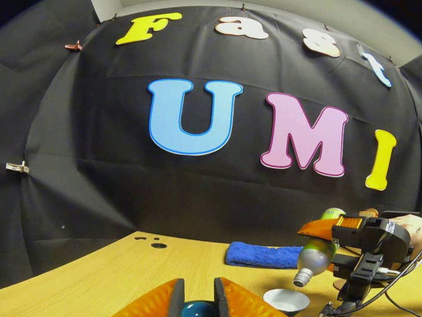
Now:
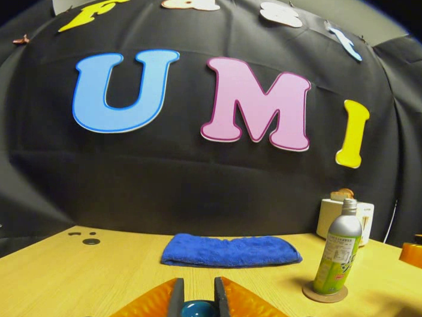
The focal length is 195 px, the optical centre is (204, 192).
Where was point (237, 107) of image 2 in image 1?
[290, 139]
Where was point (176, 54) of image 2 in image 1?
[240, 88]
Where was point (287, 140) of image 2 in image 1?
[327, 168]
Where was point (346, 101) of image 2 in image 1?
[377, 131]
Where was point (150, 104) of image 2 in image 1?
[220, 132]
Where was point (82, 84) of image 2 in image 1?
[157, 107]
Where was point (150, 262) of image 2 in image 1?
[216, 264]
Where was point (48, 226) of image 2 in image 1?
[111, 229]
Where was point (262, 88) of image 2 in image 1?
[310, 122]
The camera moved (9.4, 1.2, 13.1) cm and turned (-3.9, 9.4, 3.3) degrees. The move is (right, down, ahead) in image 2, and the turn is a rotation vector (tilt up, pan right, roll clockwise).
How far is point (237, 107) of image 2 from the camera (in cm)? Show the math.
Match in image 1: (290, 139)
Lens distortion: too large to triangulate
Depth by eye: about 54.0 cm
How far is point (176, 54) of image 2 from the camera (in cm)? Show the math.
Match in image 1: (240, 88)
Lens distortion: too large to triangulate
Depth by eye: about 46.7 cm
